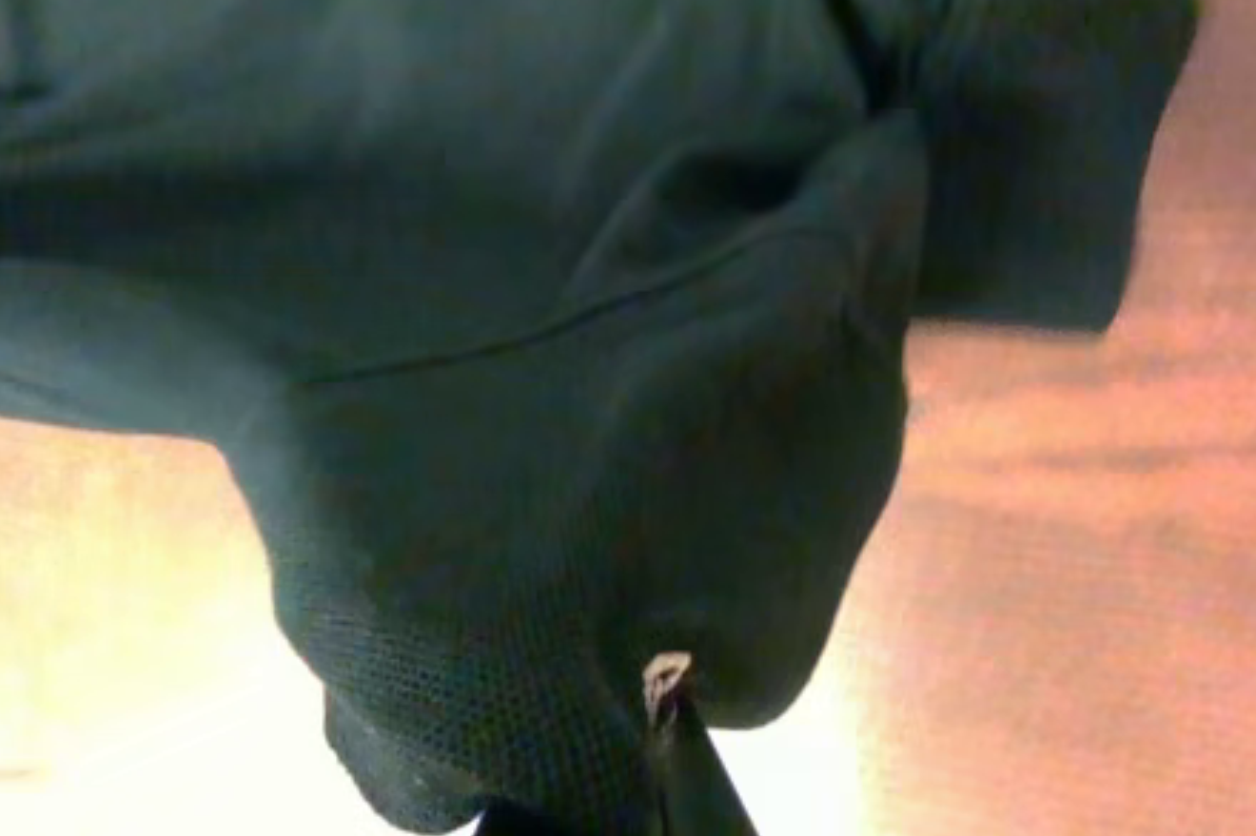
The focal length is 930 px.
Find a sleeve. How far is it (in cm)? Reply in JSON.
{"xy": [1049, 67], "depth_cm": 25.7}
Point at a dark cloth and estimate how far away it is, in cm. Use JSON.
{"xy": [466, 215], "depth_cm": 31.1}
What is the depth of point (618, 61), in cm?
29.9
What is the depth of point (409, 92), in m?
0.32
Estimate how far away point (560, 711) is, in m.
0.09
